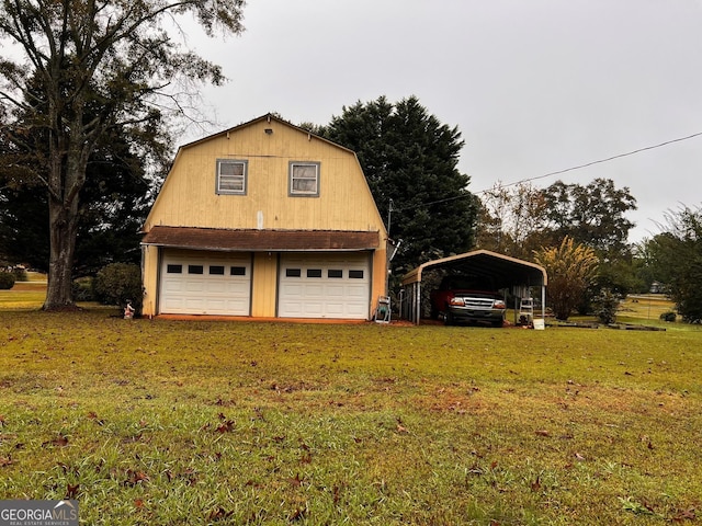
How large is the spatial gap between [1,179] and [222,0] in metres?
11.1

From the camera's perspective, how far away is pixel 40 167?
19.5 m

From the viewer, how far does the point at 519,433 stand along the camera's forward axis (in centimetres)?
441

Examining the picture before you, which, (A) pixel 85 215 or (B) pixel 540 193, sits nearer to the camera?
(A) pixel 85 215

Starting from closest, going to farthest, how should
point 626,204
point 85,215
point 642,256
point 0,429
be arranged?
1. point 0,429
2. point 85,215
3. point 642,256
4. point 626,204

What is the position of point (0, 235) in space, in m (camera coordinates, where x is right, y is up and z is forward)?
(-15.76, 1.26, 21.94)

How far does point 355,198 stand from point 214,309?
21.1 feet

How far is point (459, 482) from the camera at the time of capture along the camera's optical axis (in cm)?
330

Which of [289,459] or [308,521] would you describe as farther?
[289,459]

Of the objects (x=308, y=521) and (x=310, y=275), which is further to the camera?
(x=310, y=275)

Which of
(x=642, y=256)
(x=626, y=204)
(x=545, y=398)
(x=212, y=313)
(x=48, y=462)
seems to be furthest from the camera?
(x=626, y=204)

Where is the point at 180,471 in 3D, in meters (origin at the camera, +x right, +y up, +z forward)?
(-1.16, -1.43, 3.33)

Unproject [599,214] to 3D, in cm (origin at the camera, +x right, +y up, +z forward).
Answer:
(3011, 591, 5912)

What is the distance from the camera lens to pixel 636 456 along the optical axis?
392cm

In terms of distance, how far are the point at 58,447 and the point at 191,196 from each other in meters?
14.9

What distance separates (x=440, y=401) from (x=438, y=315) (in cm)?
1469

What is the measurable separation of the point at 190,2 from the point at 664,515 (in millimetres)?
21864

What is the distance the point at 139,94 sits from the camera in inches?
775

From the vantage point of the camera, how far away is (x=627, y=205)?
58.2m

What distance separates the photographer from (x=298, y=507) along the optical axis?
2.89m

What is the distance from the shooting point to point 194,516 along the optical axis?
9.06 ft

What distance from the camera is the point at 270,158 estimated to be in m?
17.7

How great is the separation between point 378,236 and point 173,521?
49.1ft
